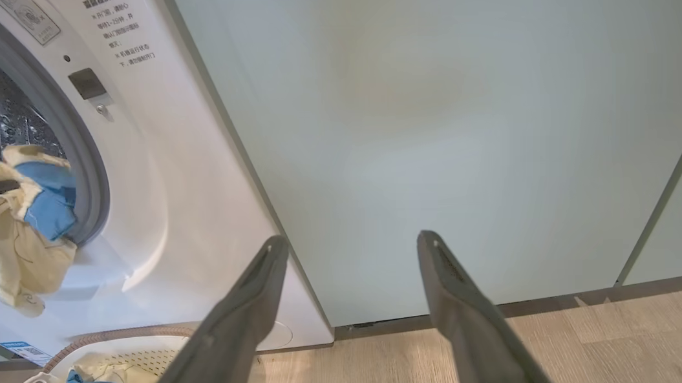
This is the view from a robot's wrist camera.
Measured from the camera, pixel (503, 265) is 0.39 metres away.
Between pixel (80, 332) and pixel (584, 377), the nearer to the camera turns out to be pixel (584, 377).
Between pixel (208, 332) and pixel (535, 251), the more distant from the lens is pixel (535, 251).
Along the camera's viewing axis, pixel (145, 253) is 0.39 metres out.
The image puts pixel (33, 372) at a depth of 0.66 metres.
